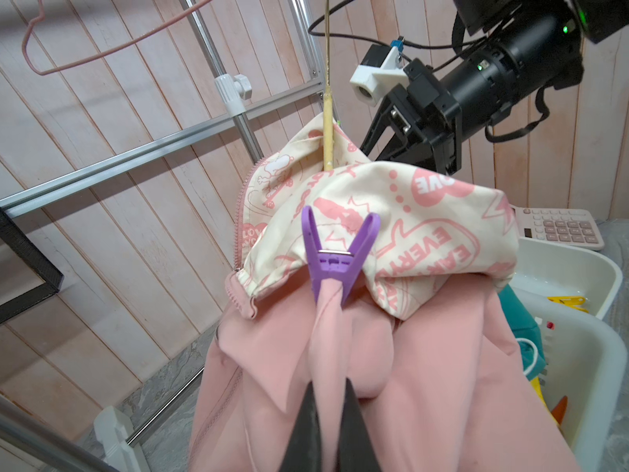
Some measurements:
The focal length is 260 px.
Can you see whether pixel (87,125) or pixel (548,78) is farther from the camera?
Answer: pixel (87,125)
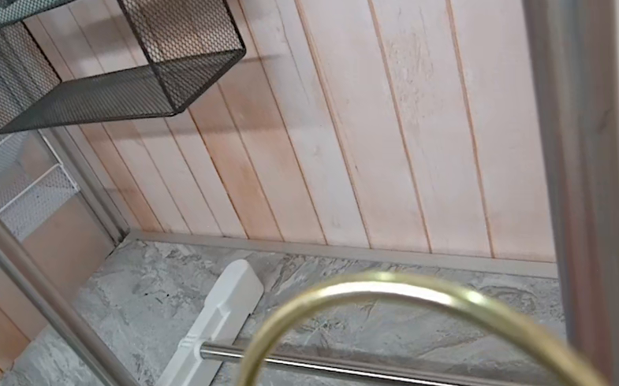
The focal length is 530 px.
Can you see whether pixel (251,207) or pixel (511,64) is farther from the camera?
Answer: pixel (251,207)
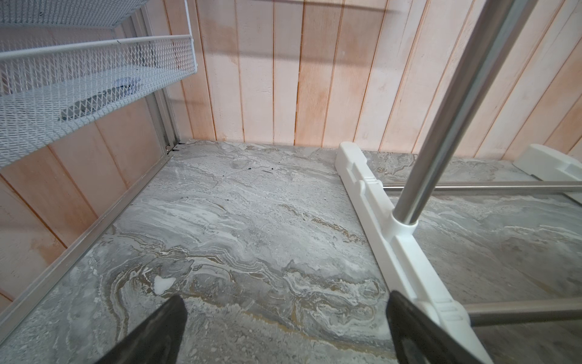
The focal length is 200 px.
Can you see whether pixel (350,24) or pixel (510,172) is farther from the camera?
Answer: pixel (510,172)
